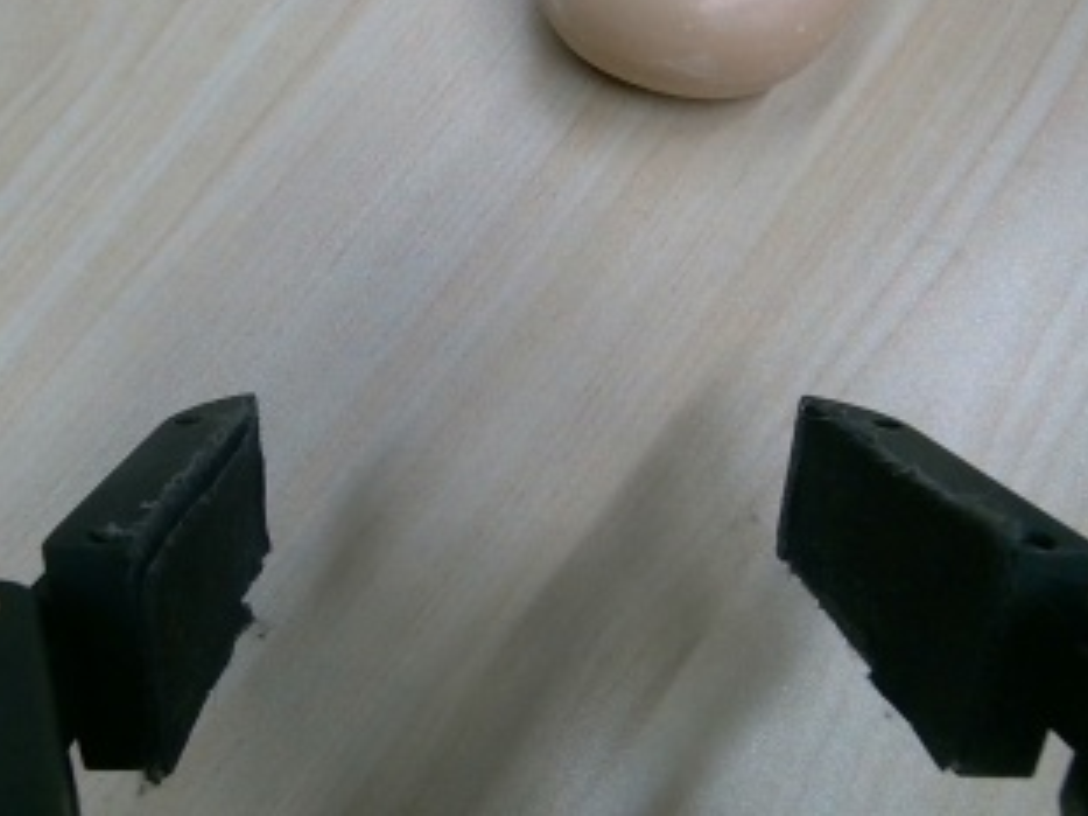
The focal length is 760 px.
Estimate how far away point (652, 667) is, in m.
0.117
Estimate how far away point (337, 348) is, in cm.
12.8
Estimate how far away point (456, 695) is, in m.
0.117
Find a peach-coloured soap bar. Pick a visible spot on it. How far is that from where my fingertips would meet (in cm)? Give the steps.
Where the fingertips would meet: pixel (523, 446), depth ~ 11.4 cm
Peach-coloured soap bar: pixel (690, 36), depth ~ 11.5 cm
Forward = object depth - fingertip depth = 11.5 - 11.4 = 0.1 cm
Right of the fingertips ~ 2.6 cm
Down from the fingertips ~ -6.2 cm
Distance = sqrt(forward**2 + right**2 + down**2) = sqrt(0.1**2 + 2.6**2 + (-6.2)**2) = 6.7 cm
